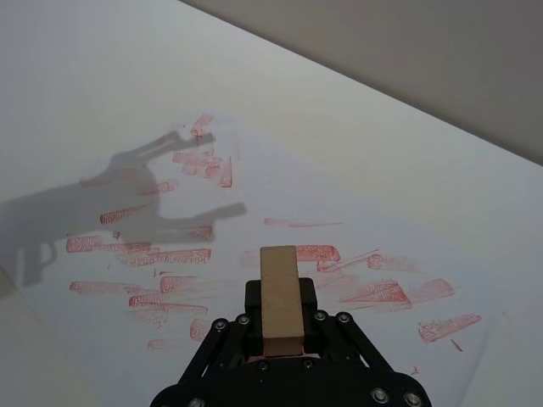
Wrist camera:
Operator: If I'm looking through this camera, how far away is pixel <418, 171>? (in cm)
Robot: 27.7
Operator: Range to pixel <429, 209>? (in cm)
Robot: 25.2
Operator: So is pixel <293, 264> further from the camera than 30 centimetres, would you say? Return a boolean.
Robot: False
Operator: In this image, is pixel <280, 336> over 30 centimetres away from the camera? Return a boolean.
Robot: False
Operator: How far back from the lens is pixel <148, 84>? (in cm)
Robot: 35.2
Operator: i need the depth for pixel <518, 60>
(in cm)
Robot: 26.8
